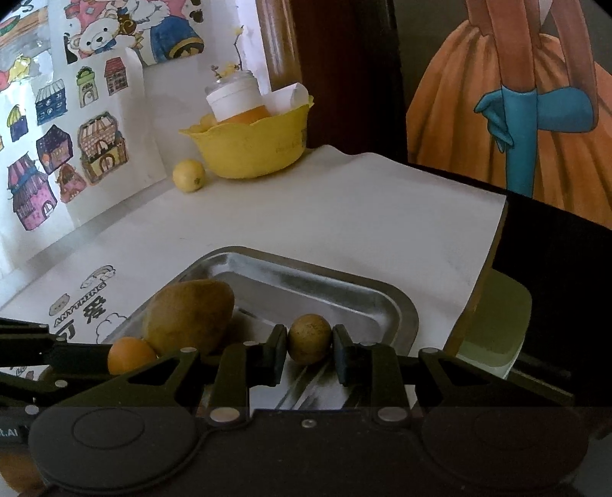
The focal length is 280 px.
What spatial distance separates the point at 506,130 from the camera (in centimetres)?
41.2

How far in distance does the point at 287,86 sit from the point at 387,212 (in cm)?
28.2

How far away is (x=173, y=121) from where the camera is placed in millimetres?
418

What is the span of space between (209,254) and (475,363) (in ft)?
1.521

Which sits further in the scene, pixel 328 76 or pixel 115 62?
pixel 328 76

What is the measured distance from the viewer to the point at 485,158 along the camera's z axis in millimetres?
479

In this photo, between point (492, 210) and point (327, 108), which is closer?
point (492, 210)

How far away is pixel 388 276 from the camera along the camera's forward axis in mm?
225

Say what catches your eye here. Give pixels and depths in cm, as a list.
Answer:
- mango (189, 317): 15.9 cm
- small round brownish fruit (310, 339): 13.2 cm
- tray (306, 268): 21.7 cm
- orange (130, 354): 13.3 cm

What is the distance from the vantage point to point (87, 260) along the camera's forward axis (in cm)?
32.6

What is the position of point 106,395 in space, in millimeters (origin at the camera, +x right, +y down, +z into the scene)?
(-50, 33, 52)

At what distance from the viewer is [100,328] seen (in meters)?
0.218

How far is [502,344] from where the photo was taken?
416 mm

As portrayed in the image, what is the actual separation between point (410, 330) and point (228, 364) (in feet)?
0.354

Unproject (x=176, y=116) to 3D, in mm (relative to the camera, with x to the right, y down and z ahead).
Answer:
(-233, -259, 419)

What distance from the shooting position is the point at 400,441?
45 millimetres

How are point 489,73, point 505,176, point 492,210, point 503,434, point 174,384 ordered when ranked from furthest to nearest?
point 505,176
point 489,73
point 492,210
point 174,384
point 503,434

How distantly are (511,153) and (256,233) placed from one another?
50.8cm
